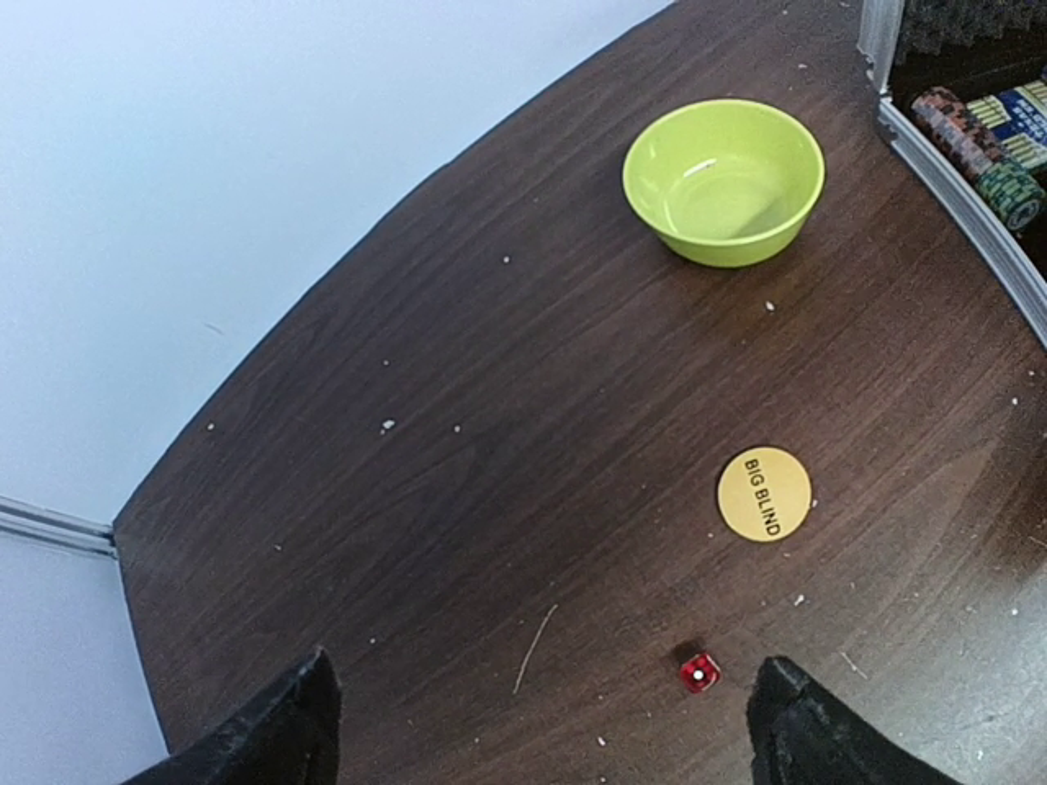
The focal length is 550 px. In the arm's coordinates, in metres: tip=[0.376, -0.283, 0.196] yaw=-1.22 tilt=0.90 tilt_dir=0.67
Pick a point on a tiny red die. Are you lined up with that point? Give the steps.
Tiny red die: at (699, 671)
Spot straight below the gripper: (677, 654)
Gap right in the picture ≈ 0.012 m
Gap up in the picture ≈ -0.009 m
Picture right, in the arm's axes = (cos(yaw), sin(yaw)) = (cos(-1.22), sin(-1.22)) = (0.344, -0.939)
Picture up, in the arm's axes = (-sin(yaw), cos(yaw)) = (0.939, 0.344)
Move = gap right × picture right + gap up × picture up = 0.012 × (0.344, -0.939) + (-0.009) × (0.939, 0.344) = (-0.004, -0.014) m
New position = tip + move = (0.376, -0.283) + (-0.004, -0.014) = (0.372, -0.297) m
Distance to move = √((-0.004)² + (-0.014)²) = 0.015 m
Lined up (within 0.02 m)? 0.015 < 0.02, so yes
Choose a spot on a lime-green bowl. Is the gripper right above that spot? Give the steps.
Lime-green bowl: at (722, 175)
Spot straight below the gripper: (677, 654)
Gap right in the picture ≈ 0.060 m
Gap up in the picture ≈ 0.273 m
Picture right, in the arm's axes = (cos(yaw), sin(yaw)) = (cos(-1.22), sin(-1.22)) = (0.344, -0.939)
Picture up, in the arm's axes = (-sin(yaw), cos(yaw)) = (0.939, 0.344)
Move = gap right × picture right + gap up × picture up = 0.060 × (0.344, -0.939) + 0.273 × (0.939, 0.344) = (0.277, 0.038) m
New position = tip + move = (0.376, -0.283) + (0.277, 0.038) = (0.653, -0.245) m
Distance to move = √(0.277² + 0.038²) = 0.280 m
Lined up (within 0.02 m)? 0.280 ≥ 0.02, so no
